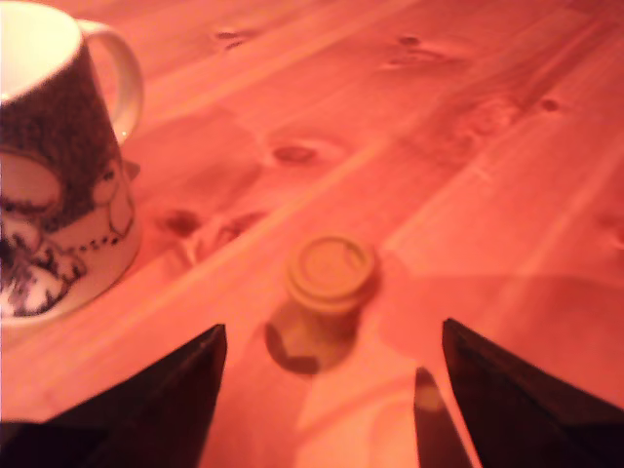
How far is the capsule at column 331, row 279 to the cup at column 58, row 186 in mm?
My estimate is 83 mm.
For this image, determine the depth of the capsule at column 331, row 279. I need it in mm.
About 128 mm from the camera.
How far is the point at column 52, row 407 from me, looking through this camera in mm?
Its depth is about 135 mm.
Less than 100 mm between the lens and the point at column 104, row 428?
yes
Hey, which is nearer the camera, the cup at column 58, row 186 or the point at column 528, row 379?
The point at column 528, row 379.
